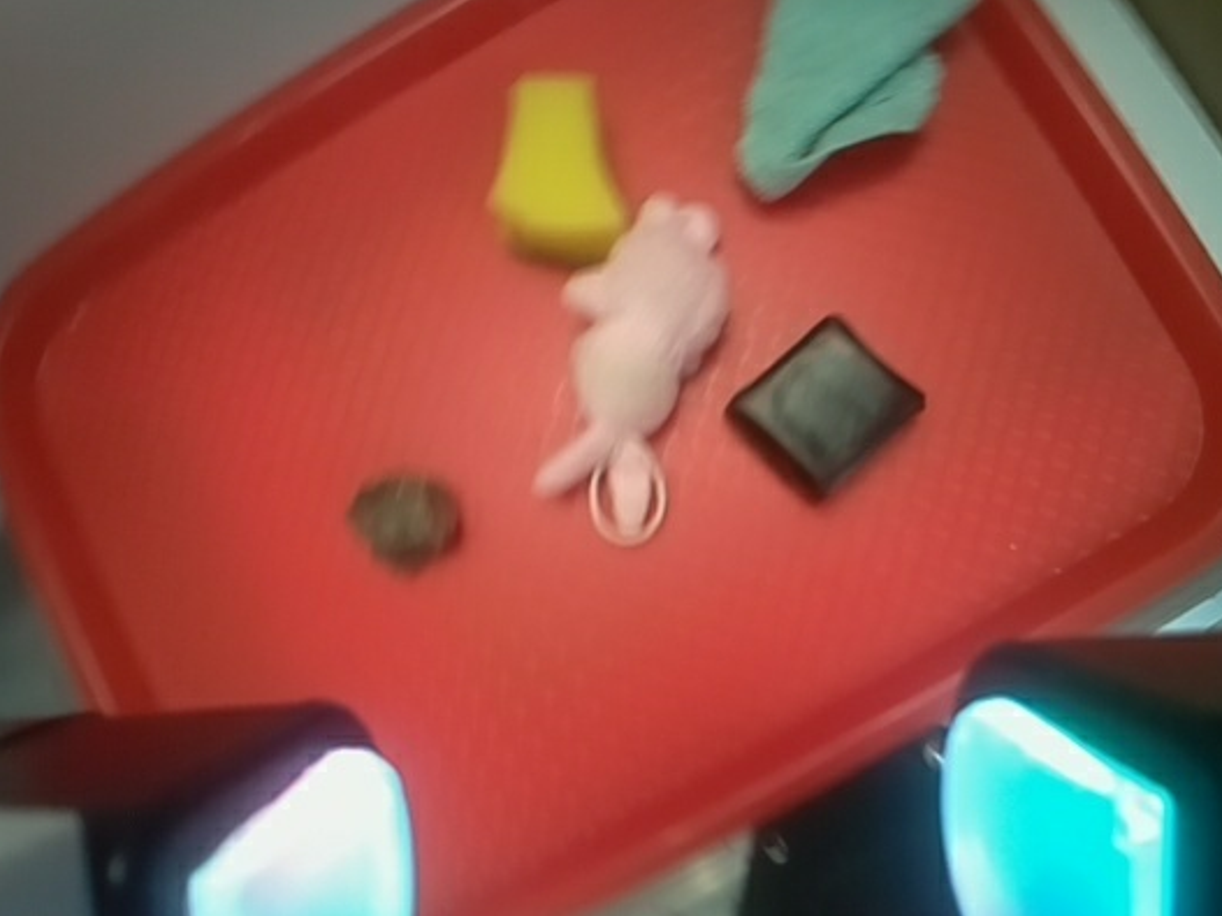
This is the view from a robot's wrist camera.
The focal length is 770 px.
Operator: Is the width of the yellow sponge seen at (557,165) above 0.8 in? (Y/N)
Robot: Y
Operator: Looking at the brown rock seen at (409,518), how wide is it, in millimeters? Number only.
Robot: 32
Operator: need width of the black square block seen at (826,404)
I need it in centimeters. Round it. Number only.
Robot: 5
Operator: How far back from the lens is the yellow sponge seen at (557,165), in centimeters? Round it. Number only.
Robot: 24
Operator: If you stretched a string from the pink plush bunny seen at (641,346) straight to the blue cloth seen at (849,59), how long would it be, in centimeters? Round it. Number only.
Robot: 12
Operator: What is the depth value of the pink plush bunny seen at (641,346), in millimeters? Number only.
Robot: 238
